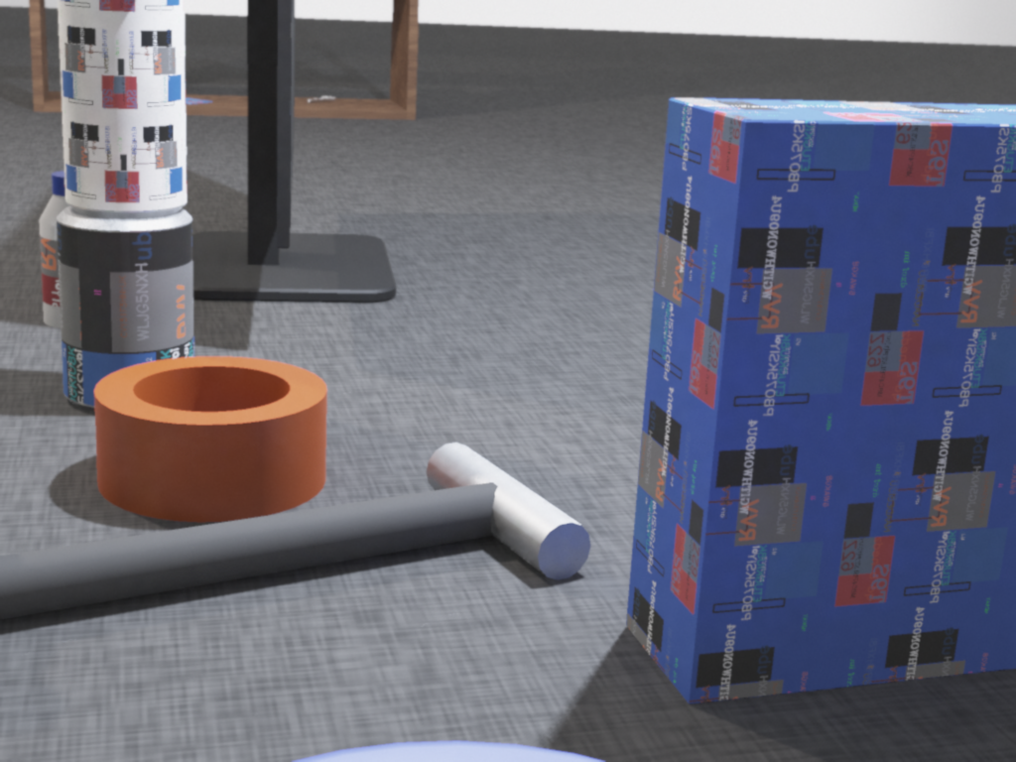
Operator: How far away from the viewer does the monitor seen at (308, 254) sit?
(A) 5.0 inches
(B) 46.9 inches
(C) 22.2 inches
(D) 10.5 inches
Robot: (B) 46.9 inches
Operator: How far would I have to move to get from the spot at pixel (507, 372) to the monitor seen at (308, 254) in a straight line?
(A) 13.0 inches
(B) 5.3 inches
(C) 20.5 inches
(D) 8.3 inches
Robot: (A) 13.0 inches
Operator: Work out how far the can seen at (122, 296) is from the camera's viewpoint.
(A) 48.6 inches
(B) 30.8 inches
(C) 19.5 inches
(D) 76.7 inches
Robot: (B) 30.8 inches
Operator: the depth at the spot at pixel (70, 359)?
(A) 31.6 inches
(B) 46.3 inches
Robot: (A) 31.6 inches
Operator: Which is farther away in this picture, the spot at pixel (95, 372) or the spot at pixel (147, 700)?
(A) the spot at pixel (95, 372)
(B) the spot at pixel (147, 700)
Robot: (A) the spot at pixel (95, 372)
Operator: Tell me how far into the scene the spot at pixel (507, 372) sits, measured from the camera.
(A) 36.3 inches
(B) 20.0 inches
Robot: (A) 36.3 inches
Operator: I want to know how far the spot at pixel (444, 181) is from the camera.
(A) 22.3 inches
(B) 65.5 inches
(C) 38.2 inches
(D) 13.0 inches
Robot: (B) 65.5 inches
